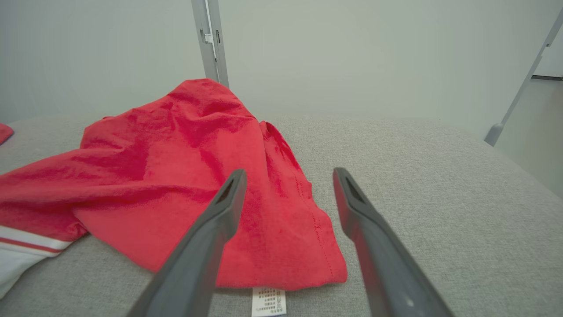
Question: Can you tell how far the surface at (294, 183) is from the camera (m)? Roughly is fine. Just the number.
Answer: 0.24

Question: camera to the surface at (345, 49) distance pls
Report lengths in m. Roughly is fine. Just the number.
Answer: 0.65

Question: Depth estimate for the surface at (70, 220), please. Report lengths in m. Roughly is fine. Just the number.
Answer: 0.19

